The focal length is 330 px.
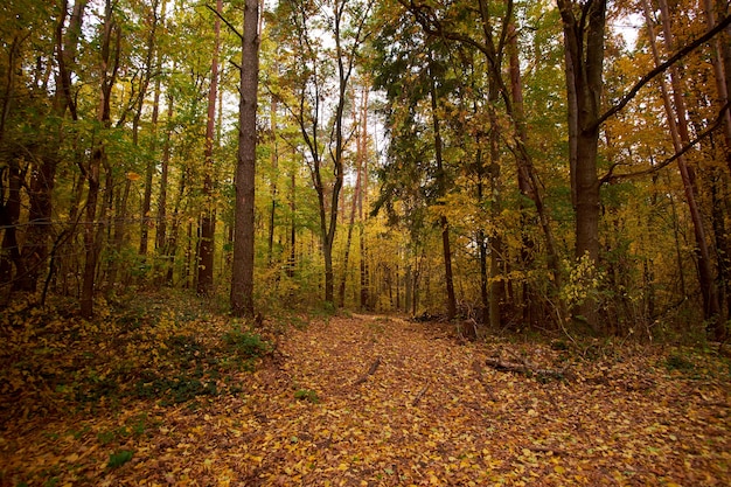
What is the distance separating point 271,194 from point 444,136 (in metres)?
11.0

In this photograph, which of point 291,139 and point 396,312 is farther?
point 396,312

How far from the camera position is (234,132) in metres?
13.6

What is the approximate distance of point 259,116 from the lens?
14328 mm

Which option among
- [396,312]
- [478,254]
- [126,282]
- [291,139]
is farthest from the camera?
[396,312]

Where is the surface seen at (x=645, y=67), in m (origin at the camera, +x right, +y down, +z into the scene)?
(7.52, -4.74, 8.92)

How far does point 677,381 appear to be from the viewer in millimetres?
4754

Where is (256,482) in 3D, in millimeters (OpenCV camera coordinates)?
(-1007, 2209, 3062)

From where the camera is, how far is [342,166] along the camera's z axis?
14195 millimetres

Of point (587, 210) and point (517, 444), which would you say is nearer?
point (517, 444)

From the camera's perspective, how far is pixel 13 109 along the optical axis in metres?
4.23

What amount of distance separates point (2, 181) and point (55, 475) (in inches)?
220

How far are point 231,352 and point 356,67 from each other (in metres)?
12.0

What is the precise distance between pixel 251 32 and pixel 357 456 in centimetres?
834

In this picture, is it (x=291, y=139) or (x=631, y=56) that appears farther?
(x=291, y=139)

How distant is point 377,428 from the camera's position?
4043mm

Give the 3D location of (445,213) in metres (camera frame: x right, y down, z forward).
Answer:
(2.11, -0.80, 8.77)

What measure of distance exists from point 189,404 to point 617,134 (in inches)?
479

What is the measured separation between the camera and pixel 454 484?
305 centimetres

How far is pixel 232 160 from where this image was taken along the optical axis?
1254 cm

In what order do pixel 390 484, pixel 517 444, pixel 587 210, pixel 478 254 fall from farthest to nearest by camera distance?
pixel 478 254 → pixel 587 210 → pixel 517 444 → pixel 390 484

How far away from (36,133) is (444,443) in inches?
250

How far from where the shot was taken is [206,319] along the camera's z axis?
688 cm
